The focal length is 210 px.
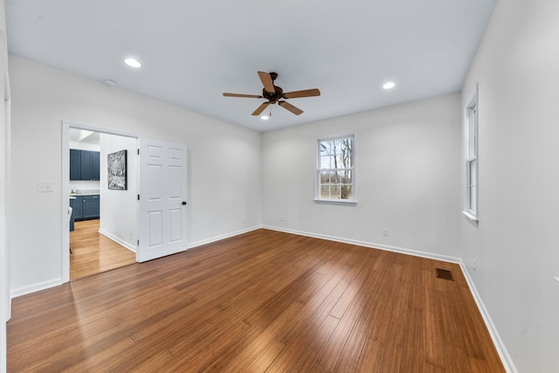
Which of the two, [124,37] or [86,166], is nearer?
[124,37]

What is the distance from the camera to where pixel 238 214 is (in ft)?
16.6

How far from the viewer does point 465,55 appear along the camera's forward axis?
7.66 feet

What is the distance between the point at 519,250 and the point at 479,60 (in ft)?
6.59

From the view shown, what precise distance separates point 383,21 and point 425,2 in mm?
307

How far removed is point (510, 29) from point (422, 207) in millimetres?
2640

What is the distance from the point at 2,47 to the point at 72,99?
6.10 ft

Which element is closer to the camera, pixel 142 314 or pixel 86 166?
pixel 142 314

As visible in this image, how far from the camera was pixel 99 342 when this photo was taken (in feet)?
5.38

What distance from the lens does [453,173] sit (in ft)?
10.7

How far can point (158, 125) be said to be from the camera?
11.6ft

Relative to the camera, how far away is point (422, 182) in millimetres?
3508

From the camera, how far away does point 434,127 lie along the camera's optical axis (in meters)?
3.39

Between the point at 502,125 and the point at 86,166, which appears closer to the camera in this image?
the point at 502,125

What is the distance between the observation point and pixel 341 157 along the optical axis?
4.49 meters

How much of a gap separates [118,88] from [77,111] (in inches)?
25.6

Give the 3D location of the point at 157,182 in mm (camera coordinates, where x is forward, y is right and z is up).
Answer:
(3508, -2083, 75)

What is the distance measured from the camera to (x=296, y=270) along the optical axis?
298cm

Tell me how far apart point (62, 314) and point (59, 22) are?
2728 mm

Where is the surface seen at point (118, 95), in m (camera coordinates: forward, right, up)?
(3.07, -2.41, 1.36)

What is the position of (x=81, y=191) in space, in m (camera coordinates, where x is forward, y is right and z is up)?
(7.01, -6.76, -0.18)

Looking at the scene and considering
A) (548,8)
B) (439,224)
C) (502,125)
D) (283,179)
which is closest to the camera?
(548,8)

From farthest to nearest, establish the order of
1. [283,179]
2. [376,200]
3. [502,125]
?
[283,179] → [376,200] → [502,125]
